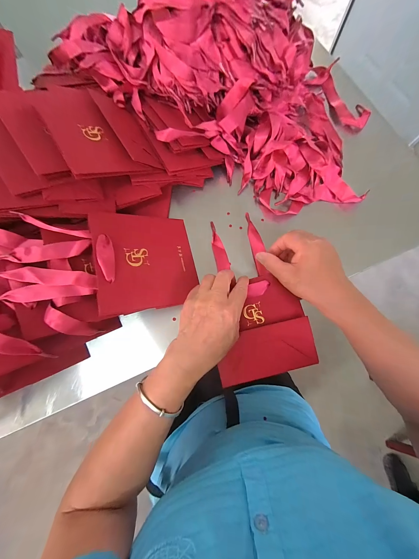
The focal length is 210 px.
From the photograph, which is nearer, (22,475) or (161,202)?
(161,202)

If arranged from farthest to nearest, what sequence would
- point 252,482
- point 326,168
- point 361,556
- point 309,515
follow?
1. point 326,168
2. point 252,482
3. point 309,515
4. point 361,556

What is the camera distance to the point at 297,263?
0.27 meters

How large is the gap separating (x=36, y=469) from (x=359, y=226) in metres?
1.74

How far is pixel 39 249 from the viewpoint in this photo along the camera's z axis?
0.824ft

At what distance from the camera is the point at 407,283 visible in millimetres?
1168

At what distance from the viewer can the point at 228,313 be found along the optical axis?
0.801 feet

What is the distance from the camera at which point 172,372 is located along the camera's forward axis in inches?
9.34

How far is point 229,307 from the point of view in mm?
248

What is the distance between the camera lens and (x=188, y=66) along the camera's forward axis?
32.2cm

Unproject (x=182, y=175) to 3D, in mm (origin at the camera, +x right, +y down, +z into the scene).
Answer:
(-44, -168, 340)

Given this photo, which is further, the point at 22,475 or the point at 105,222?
the point at 22,475

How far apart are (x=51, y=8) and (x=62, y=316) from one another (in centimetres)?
142.6

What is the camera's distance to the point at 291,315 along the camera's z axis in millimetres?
298

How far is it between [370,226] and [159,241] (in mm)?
428

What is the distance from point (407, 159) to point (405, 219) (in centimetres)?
10.5

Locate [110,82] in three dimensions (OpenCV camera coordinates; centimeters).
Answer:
(-16.5, -32.9, 34.9)

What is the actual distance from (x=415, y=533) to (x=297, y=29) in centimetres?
62.6

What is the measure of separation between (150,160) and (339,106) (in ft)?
1.23

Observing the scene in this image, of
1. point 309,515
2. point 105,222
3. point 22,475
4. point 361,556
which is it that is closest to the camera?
point 361,556

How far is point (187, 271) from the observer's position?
317 millimetres

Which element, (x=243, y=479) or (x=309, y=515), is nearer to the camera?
(x=309, y=515)

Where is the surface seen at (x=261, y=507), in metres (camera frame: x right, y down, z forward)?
(0.047, 0.207, 0.190)
